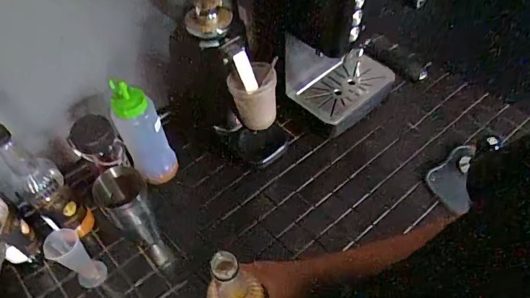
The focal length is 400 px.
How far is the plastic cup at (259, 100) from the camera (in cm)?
73.4
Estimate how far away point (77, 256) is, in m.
0.663
